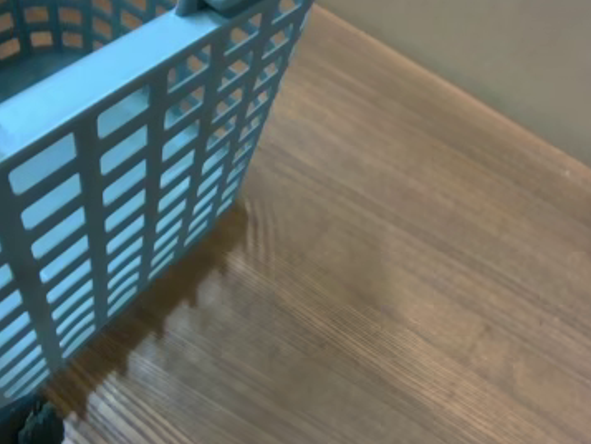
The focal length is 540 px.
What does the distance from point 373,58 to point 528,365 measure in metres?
0.393

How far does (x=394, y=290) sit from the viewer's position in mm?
466

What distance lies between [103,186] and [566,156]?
569 mm

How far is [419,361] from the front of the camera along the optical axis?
0.431 meters

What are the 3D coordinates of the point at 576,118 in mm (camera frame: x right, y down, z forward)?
(330, -121, 609)

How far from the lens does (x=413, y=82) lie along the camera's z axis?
64.0 cm

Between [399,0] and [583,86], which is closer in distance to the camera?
[583,86]

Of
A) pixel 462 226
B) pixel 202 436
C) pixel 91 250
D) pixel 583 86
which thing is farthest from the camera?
pixel 583 86

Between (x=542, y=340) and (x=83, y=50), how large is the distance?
0.484 m

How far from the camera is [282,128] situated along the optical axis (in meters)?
0.549

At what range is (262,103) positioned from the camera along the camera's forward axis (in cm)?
33.3

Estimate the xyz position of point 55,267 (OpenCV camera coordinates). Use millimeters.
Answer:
(-104, 20, 239)

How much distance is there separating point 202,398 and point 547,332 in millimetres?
310

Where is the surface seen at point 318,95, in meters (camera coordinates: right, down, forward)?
(0.026, -0.138, 0.589)

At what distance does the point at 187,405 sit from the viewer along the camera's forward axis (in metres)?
0.377

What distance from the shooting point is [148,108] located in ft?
0.716

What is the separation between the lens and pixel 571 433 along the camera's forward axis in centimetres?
42.0

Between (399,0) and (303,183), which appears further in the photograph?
(399,0)

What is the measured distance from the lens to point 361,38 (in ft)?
2.190

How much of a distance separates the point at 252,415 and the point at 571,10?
19.94 inches

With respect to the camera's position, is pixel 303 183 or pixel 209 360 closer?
pixel 209 360

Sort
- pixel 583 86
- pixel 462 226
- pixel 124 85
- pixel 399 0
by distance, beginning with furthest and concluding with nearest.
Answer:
1. pixel 399 0
2. pixel 583 86
3. pixel 462 226
4. pixel 124 85

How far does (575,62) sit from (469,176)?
17.6cm
